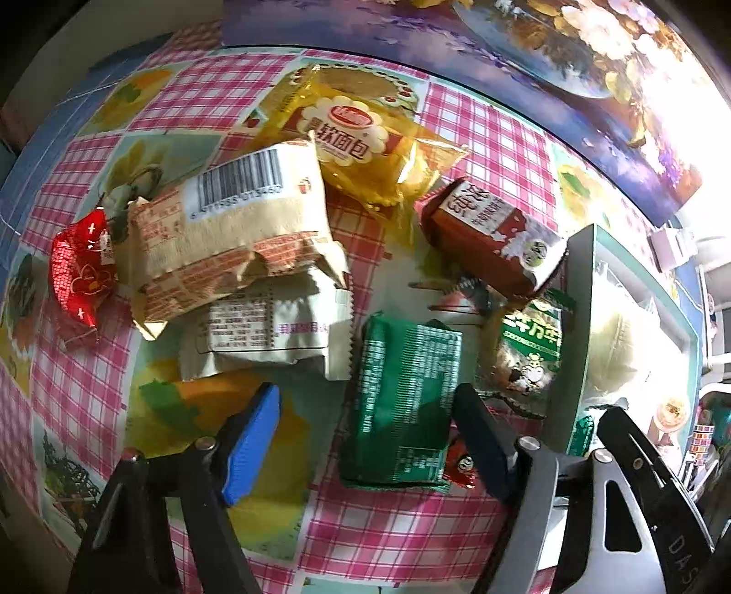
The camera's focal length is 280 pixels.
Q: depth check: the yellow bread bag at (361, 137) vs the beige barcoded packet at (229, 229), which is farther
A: yellow bread bag
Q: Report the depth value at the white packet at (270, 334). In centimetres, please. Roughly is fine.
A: 11
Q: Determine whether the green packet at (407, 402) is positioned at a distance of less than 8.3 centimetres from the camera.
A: Nope
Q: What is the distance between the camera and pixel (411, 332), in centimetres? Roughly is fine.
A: 11
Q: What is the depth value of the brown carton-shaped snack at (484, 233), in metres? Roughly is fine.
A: 0.12
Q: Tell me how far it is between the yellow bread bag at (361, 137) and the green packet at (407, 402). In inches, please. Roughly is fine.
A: 4
